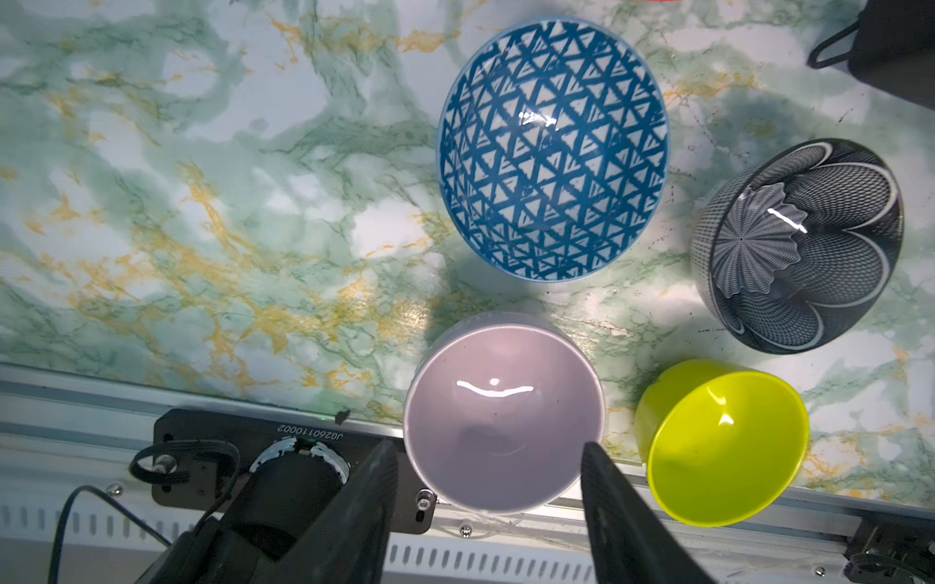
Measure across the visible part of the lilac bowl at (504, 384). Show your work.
True size ≈ 11.7 cm
Edges: (452, 503), (551, 326)
Size in the image = sqrt((551 - 452)^2 + (503 - 326)^2) = 203 px
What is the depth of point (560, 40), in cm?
15.9
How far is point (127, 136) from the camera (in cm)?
19.3
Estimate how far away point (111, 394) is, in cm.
22.5
